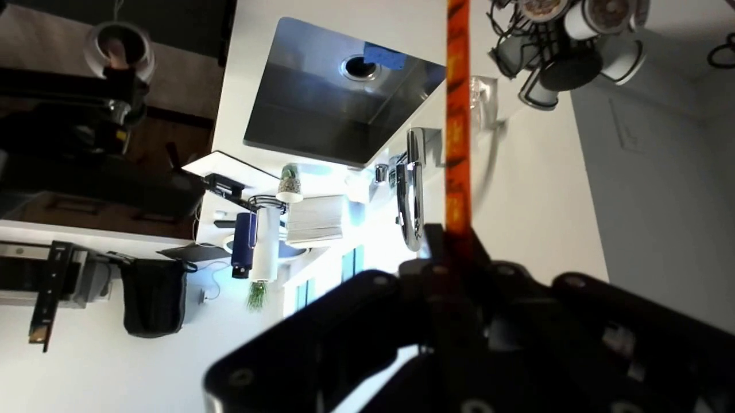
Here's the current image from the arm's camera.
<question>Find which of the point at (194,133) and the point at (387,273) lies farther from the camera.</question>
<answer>the point at (194,133)</answer>
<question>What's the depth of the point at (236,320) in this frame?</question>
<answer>2.65 m</answer>
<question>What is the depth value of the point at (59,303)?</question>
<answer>2.35 m</answer>
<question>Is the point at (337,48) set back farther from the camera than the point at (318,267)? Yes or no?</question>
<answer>no</answer>
